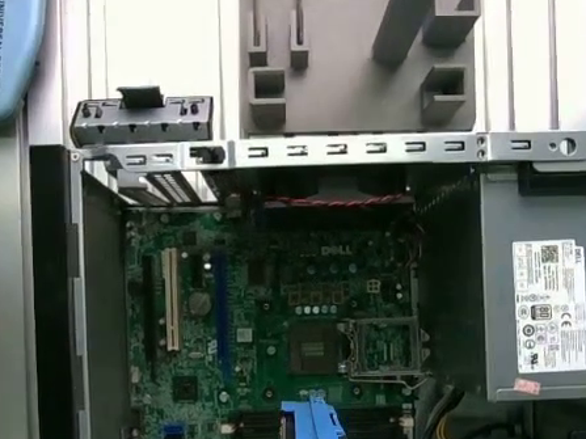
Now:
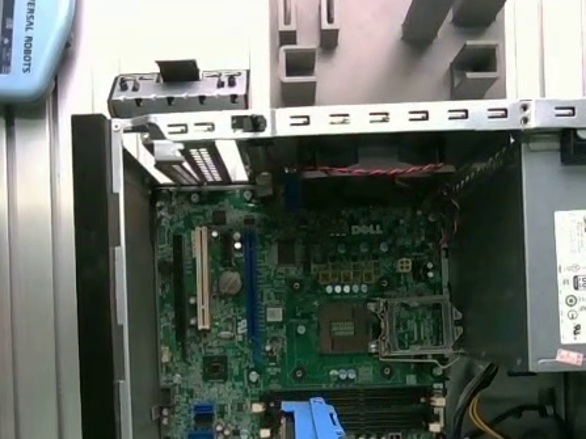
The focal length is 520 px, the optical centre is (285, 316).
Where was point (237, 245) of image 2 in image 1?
[207, 266]
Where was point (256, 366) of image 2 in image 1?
[226, 386]
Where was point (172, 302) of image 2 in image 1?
[142, 322]
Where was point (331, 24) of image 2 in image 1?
[300, 45]
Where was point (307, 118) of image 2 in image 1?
[265, 150]
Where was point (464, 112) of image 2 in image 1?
[422, 144]
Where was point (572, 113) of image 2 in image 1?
[528, 146]
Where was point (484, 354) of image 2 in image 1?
[449, 378]
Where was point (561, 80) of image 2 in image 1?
[530, 105]
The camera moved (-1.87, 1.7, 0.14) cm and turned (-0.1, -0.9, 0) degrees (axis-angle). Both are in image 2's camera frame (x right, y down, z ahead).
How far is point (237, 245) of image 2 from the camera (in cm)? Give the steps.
In image 1: (207, 266)
Lens distortion: small
Without the rotation = (207, 266) rotated by (0.1, 0.9, 0) degrees = (215, 265)
Parallax in x = 215 − 237 = -22 px
Pixels from centre = 215 − 285 = -70 px
Depth = (focal length × move right − pixels from centre × move ahead) ÷ parallax = (520 × (-1.87) − (-70) × 0.14) ÷ (-22) = (-972.4 − (-9.8)) ÷ (-22) = -962.6 ÷ (-22) = 43.8 cm
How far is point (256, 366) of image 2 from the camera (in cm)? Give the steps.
In image 1: (226, 386)
Lens distortion: small
Without the rotation = (226, 386) rotated by (0.1, 0.9, 0) degrees = (234, 385)
Parallax in x = 234 − 256 = -22 px
Pixels from centre = 234 − 285 = -51 px
Depth = (focal length × move right − pixels from centre × move ahead) ÷ parallax = (520 × (-1.87) − (-51) × 0.14) ÷ (-22) = (-972.4 − (-7.14)) ÷ (-22) = -965.26 ÷ (-22) = 43.9 cm
